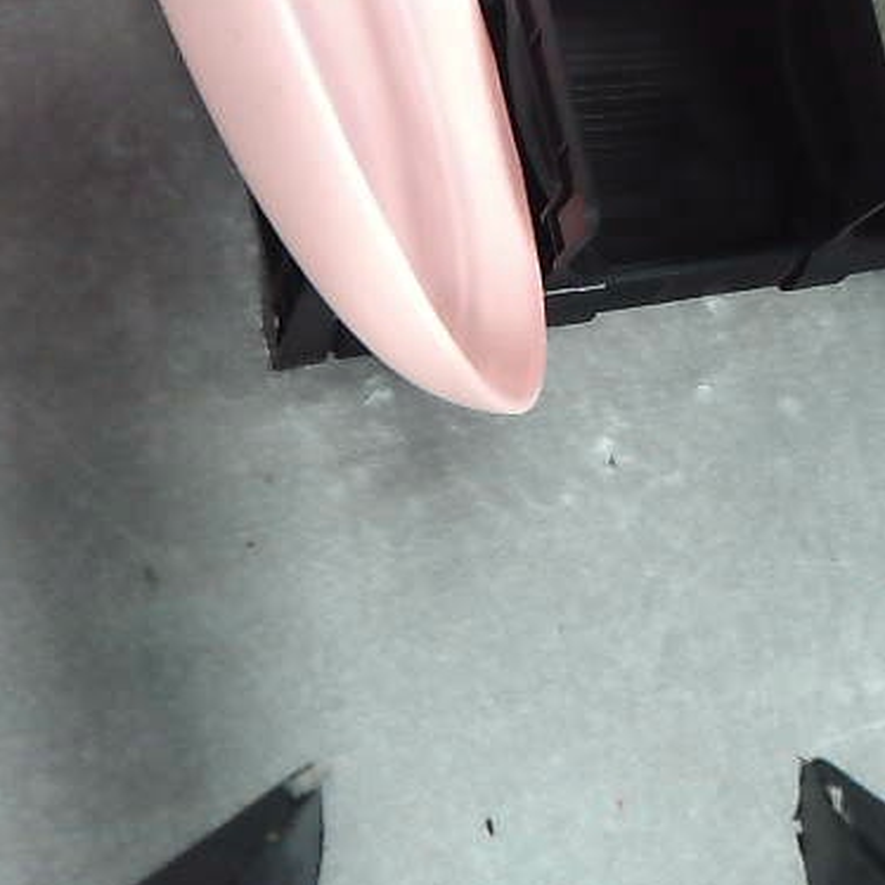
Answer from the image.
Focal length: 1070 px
Where do I need to move, side to side and up and down, to be pointing at the pink plate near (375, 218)? Measure in mm. A rough figure will do. Digits only. Count right and down as positive. Answer: (-33, -58)
How far does the hand need to go straight ahead to be even with the pink plate? Measure in mm. A rough figure will do. Digits only. Answer: 85
